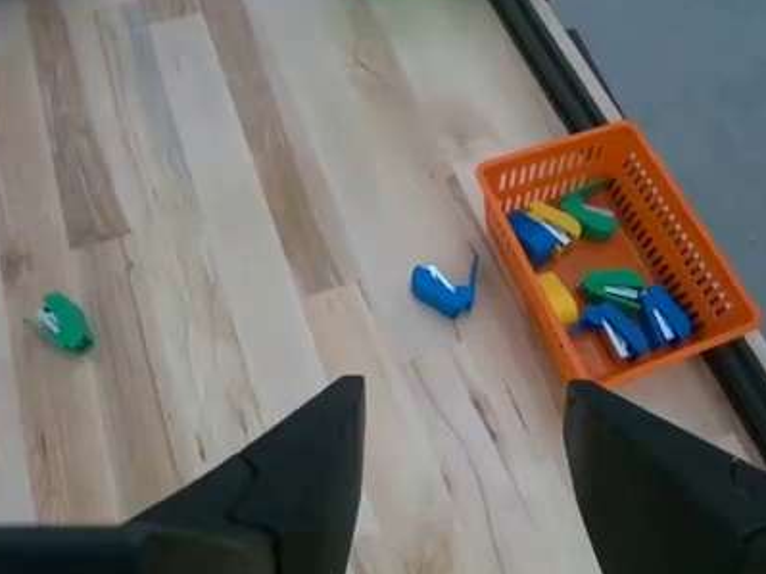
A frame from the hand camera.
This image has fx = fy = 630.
Could you estimate how far the small blue V-shaped stapler remover located at (452, 300) is from the fingertips of the gripper? No need to be exact. Spell it out.
Answer: Twenty-eight centimetres
Lateral offset direction of the orange bin located at (661, 244) relative to the TCP: left or right?
Answer: Right
remaining end effector advance to the orange bin located at (661, 244)? No need to be exact. Spell it out.
Answer: Twenty-nine centimetres
